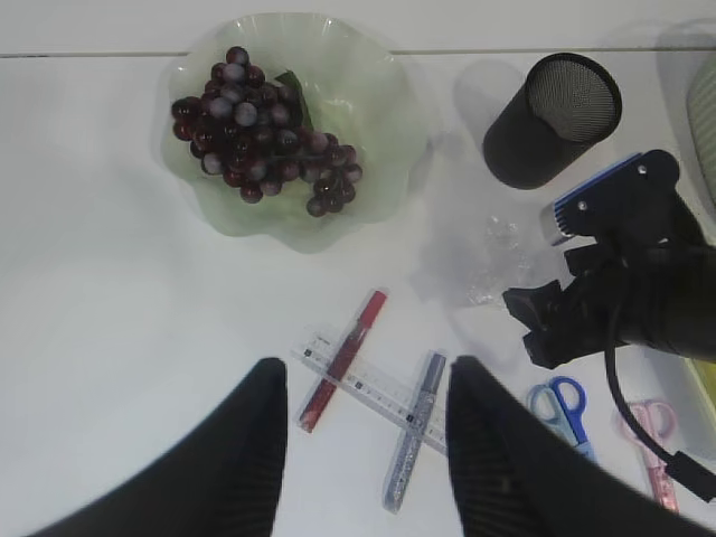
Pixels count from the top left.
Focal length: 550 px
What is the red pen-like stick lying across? The clear ruler
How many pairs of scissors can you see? There are two pairs of scissors.
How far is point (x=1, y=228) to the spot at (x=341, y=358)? Roughly 303 millimetres
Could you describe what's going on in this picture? A dark gripper reaches in over a white tabletop holding a mix of stationery and other items. There is a pale green bowl of fruit, along with a black mesh cup, some pen-like sticks, a clear ruler and scissors. Part of a black device with a cable also shows on the right.
